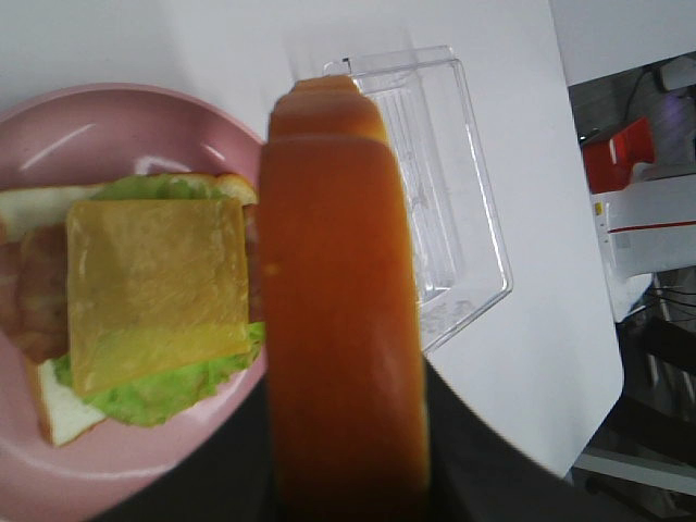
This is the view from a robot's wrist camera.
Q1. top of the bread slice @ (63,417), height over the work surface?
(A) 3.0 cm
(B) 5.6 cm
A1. A

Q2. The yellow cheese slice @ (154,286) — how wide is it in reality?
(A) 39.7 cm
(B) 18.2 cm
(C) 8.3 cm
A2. C

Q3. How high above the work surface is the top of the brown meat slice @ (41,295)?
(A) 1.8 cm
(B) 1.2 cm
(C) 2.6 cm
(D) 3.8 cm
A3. D

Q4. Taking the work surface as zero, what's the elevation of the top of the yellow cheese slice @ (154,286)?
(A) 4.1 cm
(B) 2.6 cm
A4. A

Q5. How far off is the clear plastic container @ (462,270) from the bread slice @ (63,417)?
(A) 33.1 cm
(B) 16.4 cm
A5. A

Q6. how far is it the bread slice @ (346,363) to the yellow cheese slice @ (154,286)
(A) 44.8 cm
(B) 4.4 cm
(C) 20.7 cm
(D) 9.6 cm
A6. C

